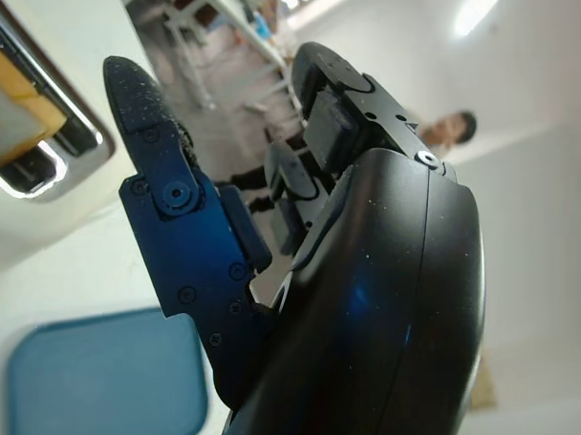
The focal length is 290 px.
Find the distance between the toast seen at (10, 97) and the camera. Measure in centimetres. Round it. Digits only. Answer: 14
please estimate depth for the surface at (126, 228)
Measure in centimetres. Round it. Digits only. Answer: 39
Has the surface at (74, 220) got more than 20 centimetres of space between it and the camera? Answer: No.
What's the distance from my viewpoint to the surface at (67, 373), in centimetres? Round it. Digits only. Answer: 26
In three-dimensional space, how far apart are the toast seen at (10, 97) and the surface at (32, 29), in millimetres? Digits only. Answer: 73
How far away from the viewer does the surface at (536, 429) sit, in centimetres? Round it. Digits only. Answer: 278
